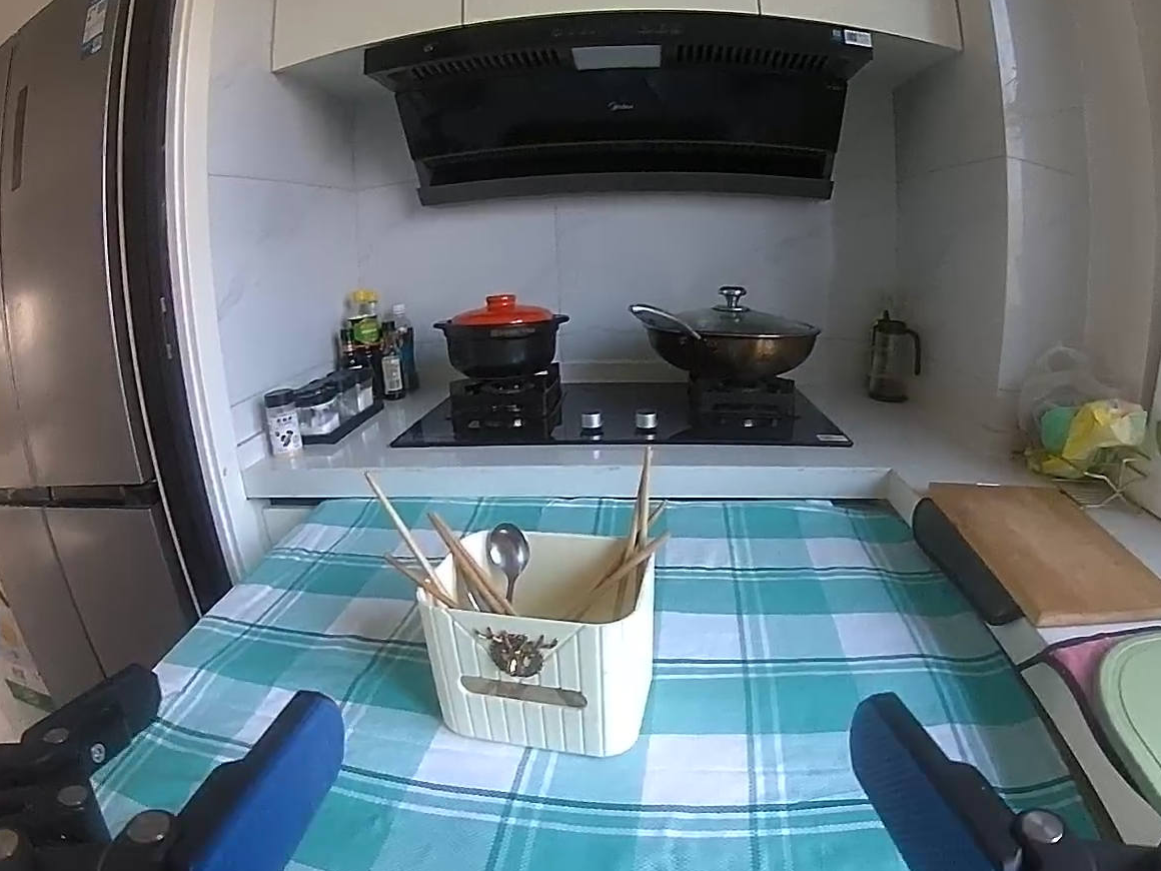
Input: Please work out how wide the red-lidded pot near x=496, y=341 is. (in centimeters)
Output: About 19.9 centimeters across.
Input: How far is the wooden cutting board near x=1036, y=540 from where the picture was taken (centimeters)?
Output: The camera is 55.5 centimeters from the wooden cutting board near x=1036, y=540.
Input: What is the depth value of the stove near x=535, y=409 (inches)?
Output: 43.3 inches.
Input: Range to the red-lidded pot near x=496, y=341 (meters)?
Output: Looks like 1.050 meters.
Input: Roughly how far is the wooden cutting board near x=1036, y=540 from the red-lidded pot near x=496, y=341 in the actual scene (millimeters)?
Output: Somewhere around 890 millimeters.
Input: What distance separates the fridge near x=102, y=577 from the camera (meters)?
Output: Roughly 0.976 meters from the viewpoint.
